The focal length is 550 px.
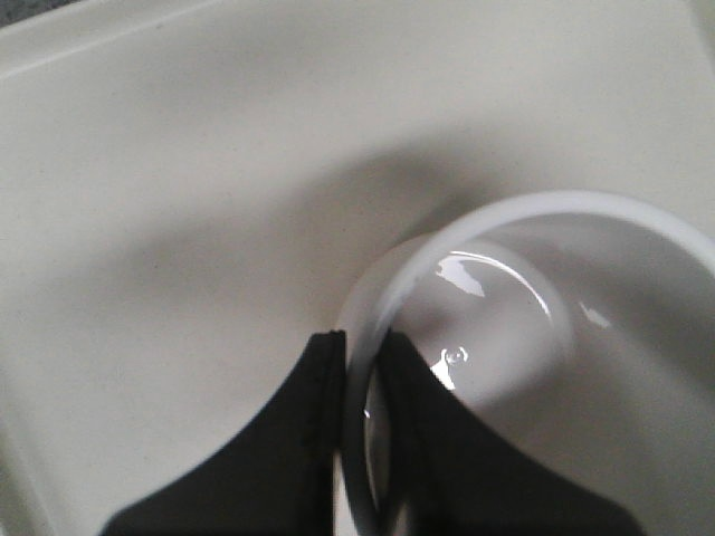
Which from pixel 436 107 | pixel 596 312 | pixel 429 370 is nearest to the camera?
pixel 429 370

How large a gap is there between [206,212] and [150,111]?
0.039 m

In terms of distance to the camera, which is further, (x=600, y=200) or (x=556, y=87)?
(x=556, y=87)

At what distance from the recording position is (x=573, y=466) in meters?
0.164

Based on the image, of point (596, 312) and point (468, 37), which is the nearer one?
point (596, 312)

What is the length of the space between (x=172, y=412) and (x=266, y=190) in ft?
0.264

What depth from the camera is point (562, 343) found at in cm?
17.9

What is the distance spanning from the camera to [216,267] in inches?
7.34

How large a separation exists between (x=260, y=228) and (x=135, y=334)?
0.054 meters

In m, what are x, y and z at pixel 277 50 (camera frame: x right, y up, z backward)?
(-0.028, 0.068, -0.193)

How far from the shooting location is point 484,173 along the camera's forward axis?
0.202m

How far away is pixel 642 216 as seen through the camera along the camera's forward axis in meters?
0.118

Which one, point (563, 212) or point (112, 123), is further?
point (112, 123)

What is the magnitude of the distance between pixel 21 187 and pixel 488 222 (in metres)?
0.151

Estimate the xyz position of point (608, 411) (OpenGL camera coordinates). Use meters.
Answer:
(0.073, -0.049, -0.162)

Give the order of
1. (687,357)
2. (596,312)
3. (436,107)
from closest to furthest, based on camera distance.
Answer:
1. (687,357)
2. (596,312)
3. (436,107)

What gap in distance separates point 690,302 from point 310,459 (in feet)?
0.350

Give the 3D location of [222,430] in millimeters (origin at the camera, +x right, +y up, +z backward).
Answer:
(-45, -63, -185)

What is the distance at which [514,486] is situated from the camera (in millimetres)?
66

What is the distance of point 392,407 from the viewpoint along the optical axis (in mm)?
96

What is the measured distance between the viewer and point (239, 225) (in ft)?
0.618

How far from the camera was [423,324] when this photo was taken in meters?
0.181

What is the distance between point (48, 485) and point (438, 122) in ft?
0.583
